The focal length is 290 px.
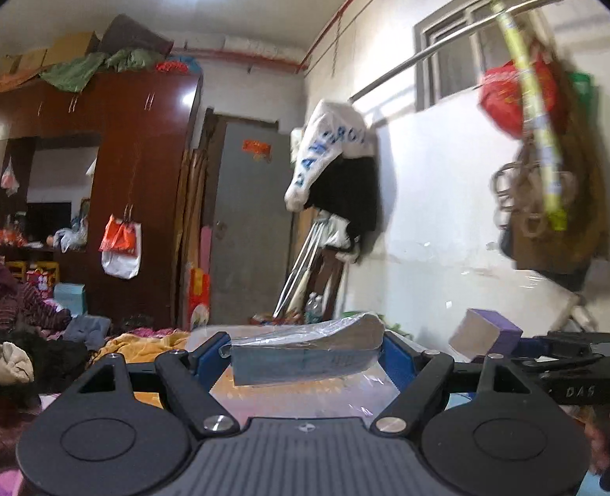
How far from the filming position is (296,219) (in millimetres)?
2904

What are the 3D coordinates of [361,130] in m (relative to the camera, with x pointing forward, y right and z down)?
(1.501, 0.307, -0.648)

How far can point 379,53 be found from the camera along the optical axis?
4.962 feet

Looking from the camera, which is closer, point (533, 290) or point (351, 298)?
point (533, 290)

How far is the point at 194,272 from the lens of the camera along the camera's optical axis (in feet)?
7.978

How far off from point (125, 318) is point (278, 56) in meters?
3.014

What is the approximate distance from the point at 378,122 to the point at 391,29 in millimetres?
674

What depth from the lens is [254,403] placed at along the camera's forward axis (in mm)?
203

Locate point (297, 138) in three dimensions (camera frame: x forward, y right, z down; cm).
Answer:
(170.4, -4.6, -66.9)

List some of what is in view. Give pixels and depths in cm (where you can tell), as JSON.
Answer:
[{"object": "grey door", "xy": [249, 227], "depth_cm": 272.3}, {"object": "white basket", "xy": [210, 333]}, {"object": "white wall", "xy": [441, 227], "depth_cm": 103.2}, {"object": "flat plastic-wrapped packet", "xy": [304, 355], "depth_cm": 12.9}]

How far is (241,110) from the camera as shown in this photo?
109.66 inches

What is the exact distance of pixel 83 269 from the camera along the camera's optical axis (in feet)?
6.251

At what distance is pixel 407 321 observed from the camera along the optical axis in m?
1.163

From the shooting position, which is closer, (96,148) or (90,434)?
(90,434)

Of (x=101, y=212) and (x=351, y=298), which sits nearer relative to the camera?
(x=351, y=298)

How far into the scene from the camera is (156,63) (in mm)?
2005

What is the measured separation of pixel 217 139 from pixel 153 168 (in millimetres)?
778

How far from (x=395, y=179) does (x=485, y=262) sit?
2.157 feet
